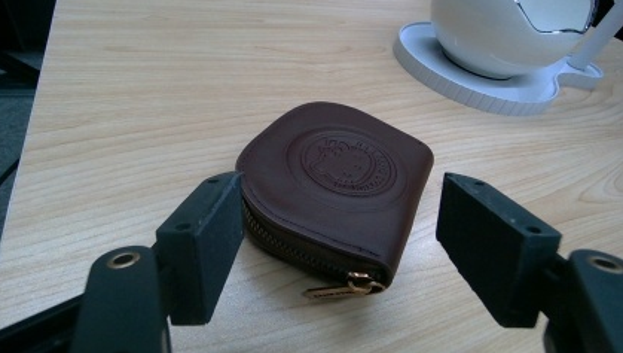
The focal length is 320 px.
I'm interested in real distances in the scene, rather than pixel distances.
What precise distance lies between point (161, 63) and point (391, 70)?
0.203 meters

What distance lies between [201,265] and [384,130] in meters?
0.146

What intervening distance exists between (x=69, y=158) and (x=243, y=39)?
0.185m

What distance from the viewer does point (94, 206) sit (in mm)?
153

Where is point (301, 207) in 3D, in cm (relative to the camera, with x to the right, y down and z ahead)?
(-0.4, 1.3, 13.6)

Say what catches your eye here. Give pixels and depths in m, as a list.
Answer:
- brown leather zip pouch (338, 176): 0.154 m

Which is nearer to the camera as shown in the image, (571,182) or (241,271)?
(241,271)

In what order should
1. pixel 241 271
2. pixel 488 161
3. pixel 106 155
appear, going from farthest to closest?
1. pixel 488 161
2. pixel 106 155
3. pixel 241 271

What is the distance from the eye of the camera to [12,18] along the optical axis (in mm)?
1085

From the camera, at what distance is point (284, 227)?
12.7 cm

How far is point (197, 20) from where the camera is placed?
0.306 meters

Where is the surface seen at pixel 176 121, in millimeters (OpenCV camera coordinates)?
(-86, -35, 204)

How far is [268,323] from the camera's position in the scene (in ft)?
0.430

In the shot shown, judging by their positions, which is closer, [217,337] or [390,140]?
[217,337]

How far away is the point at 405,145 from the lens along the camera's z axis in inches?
7.27

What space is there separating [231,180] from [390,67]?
0.868 feet

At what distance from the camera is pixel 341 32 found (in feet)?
1.152

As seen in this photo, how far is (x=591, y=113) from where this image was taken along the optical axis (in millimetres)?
327
